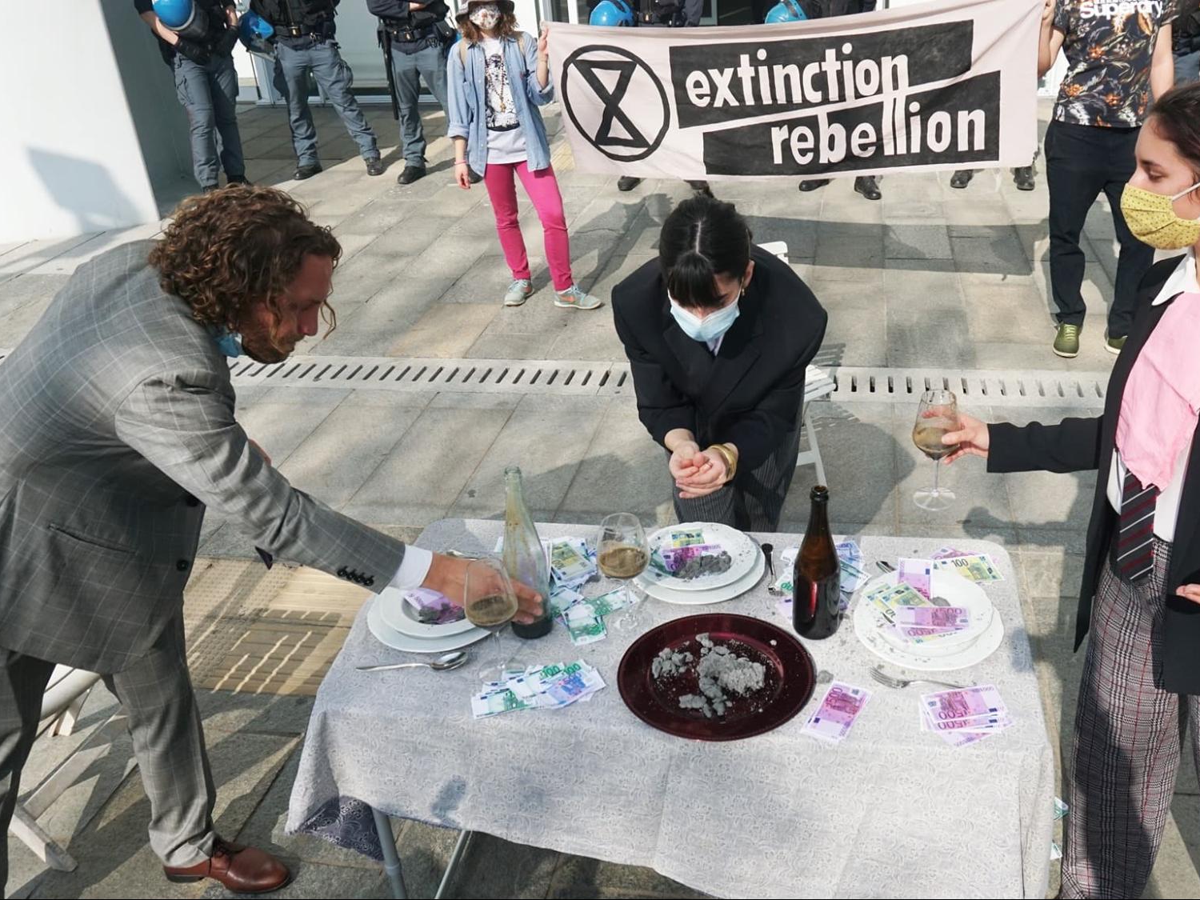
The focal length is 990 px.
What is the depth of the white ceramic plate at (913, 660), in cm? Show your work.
Edge pixels: (856, 636), (1004, 636)
True size ≈ 35.0 cm
Size in the image = 1004 - 856 = 148 px
Distance = focal length × true size / size in the image = 990 × 35.0 / 148 = 234.1 cm
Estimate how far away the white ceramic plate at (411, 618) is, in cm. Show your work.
Edge pixels: (375, 598), (469, 631)
True size ≈ 25.0 cm
Size in the image = √((469 - 375)² + (631 - 598)²) = 100 px
Distance = focal length × true size / size in the image = 990 × 25.0 / 100 = 247.5 cm
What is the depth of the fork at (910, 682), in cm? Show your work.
Edge pixels: (872, 666), (964, 688)
True size ≈ 21.9 cm
Size in the image = √((964 - 872)² + (688 - 666)²) = 95 px
Distance = focal length × true size / size in the image = 990 × 21.9 / 95 = 228.2 cm
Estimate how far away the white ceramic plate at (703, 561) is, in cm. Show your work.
Edge pixels: (650, 556), (762, 556)
True size ≈ 30.7 cm
Size in the image = 762 - 650 = 112 px
Distance = focal length × true size / size in the image = 990 × 30.7 / 112 = 271.4 cm
